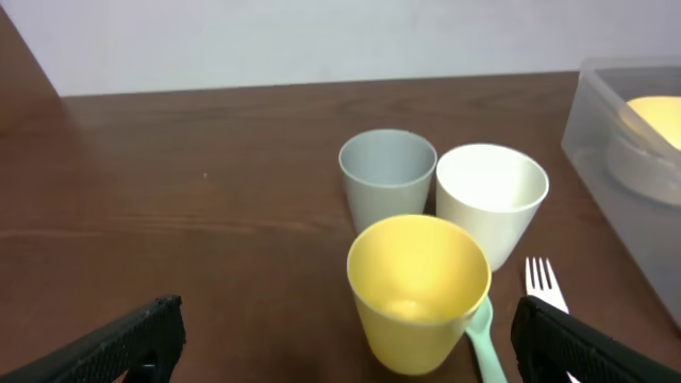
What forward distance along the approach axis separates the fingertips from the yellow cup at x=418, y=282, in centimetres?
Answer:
12.2 cm
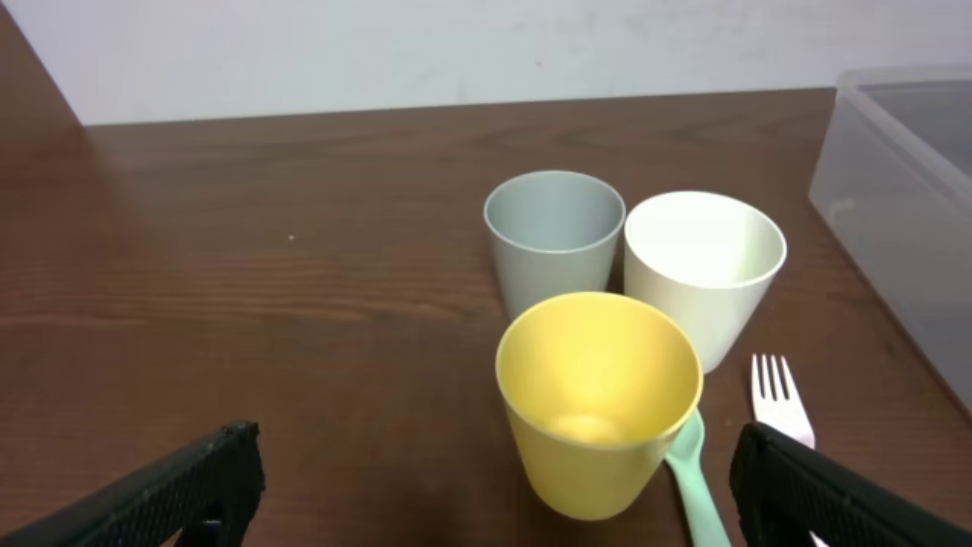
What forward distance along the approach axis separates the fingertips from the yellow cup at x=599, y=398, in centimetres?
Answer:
12.6 cm
